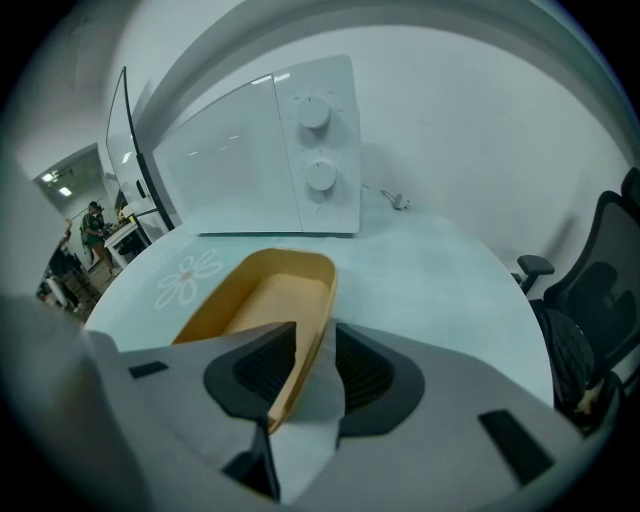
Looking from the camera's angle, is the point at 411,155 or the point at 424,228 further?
the point at 411,155

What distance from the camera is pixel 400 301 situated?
0.150m

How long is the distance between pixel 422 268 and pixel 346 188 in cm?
15.0

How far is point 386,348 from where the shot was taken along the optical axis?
0.230ft

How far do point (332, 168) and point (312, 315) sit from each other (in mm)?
175

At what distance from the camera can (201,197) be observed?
260 millimetres

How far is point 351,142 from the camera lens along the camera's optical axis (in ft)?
0.513

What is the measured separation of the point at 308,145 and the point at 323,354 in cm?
23.4

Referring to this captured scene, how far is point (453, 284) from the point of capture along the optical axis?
151mm

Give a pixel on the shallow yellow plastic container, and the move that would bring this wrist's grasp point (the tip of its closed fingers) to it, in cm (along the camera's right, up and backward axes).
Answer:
[250,301], offset (-7.8, -0.6, -6.4)

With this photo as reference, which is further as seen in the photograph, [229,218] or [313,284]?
[229,218]

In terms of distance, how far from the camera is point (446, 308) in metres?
0.130

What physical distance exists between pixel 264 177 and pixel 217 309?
0.631 feet

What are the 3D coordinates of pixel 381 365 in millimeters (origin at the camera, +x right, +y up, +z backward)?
(31, -56, -63)

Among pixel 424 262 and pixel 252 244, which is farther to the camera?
pixel 252 244

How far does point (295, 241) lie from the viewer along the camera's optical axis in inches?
10.53

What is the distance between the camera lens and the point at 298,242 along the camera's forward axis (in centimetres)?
26.3

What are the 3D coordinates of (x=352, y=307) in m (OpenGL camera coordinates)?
(0.034, -0.057, -0.154)
